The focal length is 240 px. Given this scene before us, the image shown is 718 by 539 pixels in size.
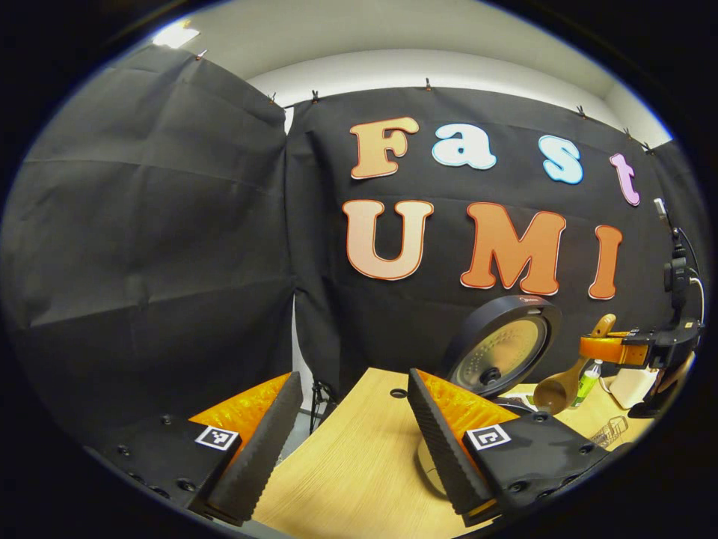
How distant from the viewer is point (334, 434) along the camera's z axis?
17.55 inches

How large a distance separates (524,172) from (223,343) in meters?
1.164

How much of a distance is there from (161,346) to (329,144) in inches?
39.53

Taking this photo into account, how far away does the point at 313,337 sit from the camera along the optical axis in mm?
1033

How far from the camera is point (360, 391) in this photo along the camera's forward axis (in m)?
0.667

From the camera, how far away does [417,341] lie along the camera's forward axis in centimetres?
81.6

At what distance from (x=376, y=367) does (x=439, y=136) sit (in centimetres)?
105.9

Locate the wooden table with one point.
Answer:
(351, 465)

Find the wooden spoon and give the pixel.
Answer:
(563, 382)

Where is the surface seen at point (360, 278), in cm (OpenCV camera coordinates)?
(0.7, 3.7, 89.8)

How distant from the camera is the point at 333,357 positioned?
1.059 metres

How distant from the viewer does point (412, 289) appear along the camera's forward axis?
31.56 inches

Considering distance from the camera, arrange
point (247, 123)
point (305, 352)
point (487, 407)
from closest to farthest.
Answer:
point (487, 407) → point (247, 123) → point (305, 352)

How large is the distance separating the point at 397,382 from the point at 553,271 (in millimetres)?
676

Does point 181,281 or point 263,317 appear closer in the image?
point 181,281

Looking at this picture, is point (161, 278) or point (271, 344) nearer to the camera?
point (161, 278)

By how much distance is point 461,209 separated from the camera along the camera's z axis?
0.700m

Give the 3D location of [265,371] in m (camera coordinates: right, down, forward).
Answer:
(-0.383, 0.473, 0.843)

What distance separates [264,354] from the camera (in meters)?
0.840
